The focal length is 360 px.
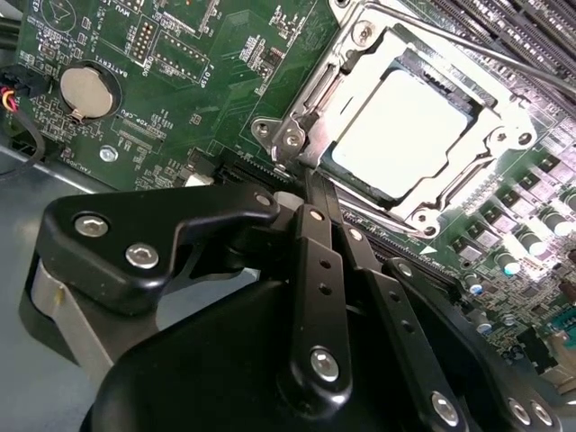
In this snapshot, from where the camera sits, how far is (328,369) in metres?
0.06

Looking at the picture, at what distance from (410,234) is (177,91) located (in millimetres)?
124

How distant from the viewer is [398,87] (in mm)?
130

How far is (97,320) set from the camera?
6.6 centimetres

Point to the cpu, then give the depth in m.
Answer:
(409, 135), 0.141 m

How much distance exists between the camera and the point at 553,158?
0.491 ft

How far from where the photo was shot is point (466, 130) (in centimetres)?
14.0

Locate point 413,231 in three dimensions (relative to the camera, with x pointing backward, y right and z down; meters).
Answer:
(-0.171, 0.061, 0.008)

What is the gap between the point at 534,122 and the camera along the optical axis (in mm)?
144

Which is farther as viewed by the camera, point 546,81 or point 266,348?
point 546,81

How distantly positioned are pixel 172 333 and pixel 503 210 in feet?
0.52

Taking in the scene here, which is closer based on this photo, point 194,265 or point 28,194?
point 194,265

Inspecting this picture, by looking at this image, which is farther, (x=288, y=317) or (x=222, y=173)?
(x=222, y=173)

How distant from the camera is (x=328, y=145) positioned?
0.14 m

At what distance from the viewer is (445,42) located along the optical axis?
12.8cm

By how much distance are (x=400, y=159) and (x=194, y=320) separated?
110 millimetres

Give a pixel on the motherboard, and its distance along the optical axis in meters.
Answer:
(181, 54), 0.135 meters

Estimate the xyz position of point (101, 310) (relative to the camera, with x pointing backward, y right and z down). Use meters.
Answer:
(-0.069, -0.036, 0.019)

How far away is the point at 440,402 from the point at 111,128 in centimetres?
15.3
